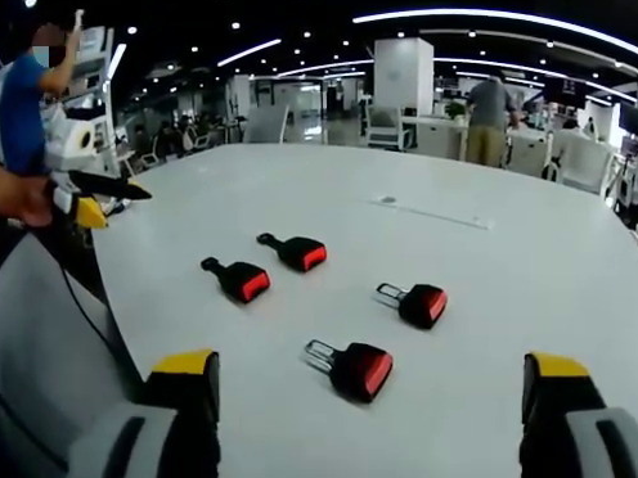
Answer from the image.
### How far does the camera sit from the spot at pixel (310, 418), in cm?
20.2 centimetres.

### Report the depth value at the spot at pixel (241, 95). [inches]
227.6 inches.

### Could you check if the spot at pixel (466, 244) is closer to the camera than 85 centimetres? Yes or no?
Yes.

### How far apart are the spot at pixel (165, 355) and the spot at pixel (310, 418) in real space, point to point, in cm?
19.1 centimetres.

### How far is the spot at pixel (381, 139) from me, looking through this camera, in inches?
123.2 inches.

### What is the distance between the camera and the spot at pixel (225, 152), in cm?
150.4 centimetres.

